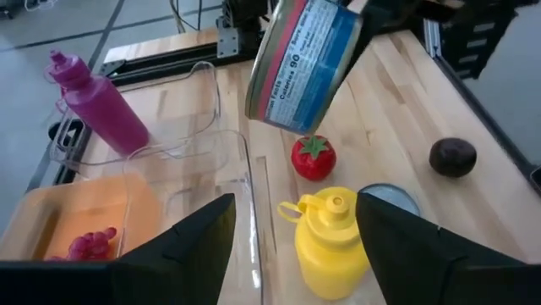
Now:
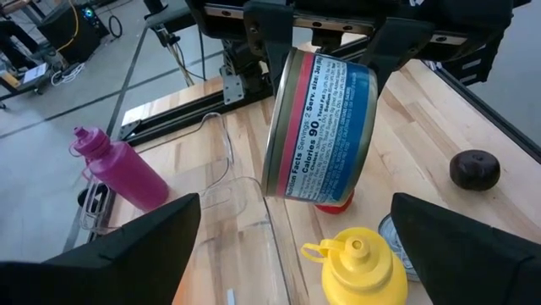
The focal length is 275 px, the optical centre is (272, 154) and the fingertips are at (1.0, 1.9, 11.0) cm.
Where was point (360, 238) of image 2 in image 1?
[341, 195]
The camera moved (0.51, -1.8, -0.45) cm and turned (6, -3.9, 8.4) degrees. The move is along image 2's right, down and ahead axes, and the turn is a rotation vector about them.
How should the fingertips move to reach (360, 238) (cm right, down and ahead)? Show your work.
Same point in image 1: (341, 195)
Lens distortion: small
Corrected for the turn = (341, 195) rotated by (-6, 3.9, -8.4) degrees = (370, 214)
Shift in y = 214 - 238 = -24 px
Pixels from centre = 214 - 154 = 60 px
Depth = (focal length * move down - pixels from centre * move ahead) / shift = (275 * (-1.8) - 60 * (-0.45)) / (-24) = (-495 - (-27)) / (-24) = -468 / (-24) = 19.5 cm
Right of the camera = (x - centre x) * depth / focal length = (360 - 272) * 19.5 / 275 = 6.2 cm
Down from the camera = (y - centre y) * depth / focal length = (238 - 154) * 19.5 / 275 = 6.0 cm
From the fingertips = (right, down, depth) - fingertips = (6.2, 6.0, 19.5) - (1.0, 1.9, 11.0) = (5.2, 4.1, 8.5) cm
Between the fingers? no
